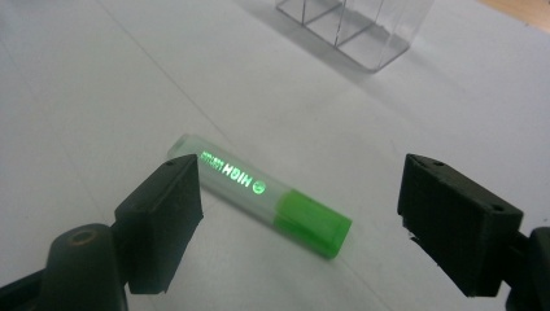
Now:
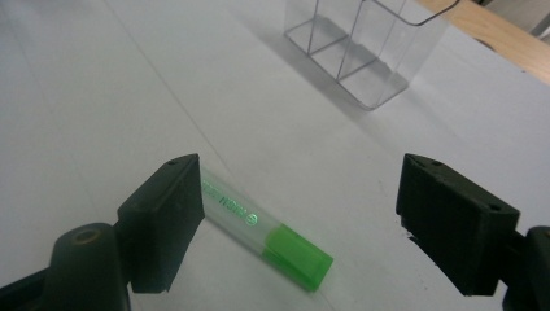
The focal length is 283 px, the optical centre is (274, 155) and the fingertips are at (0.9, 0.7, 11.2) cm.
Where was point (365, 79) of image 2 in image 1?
[364, 44]
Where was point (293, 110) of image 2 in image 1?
[293, 79]
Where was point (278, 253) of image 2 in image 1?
[292, 219]
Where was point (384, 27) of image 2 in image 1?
out of view
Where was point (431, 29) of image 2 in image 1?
out of view
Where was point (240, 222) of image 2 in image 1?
[247, 190]
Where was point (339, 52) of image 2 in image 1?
[334, 20]
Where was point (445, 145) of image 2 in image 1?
[455, 101]
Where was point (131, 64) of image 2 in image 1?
[119, 46]
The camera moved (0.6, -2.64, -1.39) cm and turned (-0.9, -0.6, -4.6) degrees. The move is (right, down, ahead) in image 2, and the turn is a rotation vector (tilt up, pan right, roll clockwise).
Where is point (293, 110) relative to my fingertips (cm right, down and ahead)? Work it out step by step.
Same point in image 1: (293, 79)
Lens distortion: small
Corrected for the turn = (293, 79) rotated by (0.9, 0.6, 4.6) degrees = (302, 76)
Parallax in y = 76 - 110 = -34 px
Pixels from centre = 76 - 155 = -79 px
Depth = (focal length * move down - pixels from centre * move ahead) / parallax = (283 * (-2.64) - (-79) * (-1.39)) / (-34) = (-747.12 - 109.81) / (-34) = -856.93 / (-34) = 25.2 cm
Right of the camera = (x - centre x) * depth / focal length = (293 - 274) * 25.2 / 283 = 1.7 cm
Down from the camera = (y - centre y) * depth / focal length = (110 - 155) * 25.2 / 283 = -4.0 cm
Offset = (right, down, depth) - fingertips = (1.7, -4.0, 25.2) - (0.9, 0.7, 11.2) = (0.8, -4.7, 14.0) cm
Would the fingertips close on that exact spot? no
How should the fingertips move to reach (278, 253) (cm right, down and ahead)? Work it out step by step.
Same point in image 1: (292, 219)
Lens distortion: small
Corrected for the turn = (292, 219) rotated by (0.9, 0.6, 4.6) degrees = (290, 216)
Parallax in y = 216 - 253 = -37 px
Pixels from centre = 216 - 155 = 61 px
Depth = (focal length * move down - pixels from centre * move ahead) / parallax = (283 * (-2.64) - 61 * (-1.39)) / (-37) = (-747.12 - (-84.79)) / (-37) = -662.33 / (-37) = 17.9 cm
Right of the camera = (x - centre x) * depth / focal length = (278 - 274) * 17.9 / 283 = 0.3 cm
Down from the camera = (y - centre y) * depth / focal length = (253 - 155) * 17.9 / 283 = 6.2 cm
Offset = (right, down, depth) - fingertips = (0.3, 6.2, 17.9) - (0.9, 0.7, 11.2) = (-0.6, 5.5, 6.7) cm
Would the fingertips close on that exact spot? no
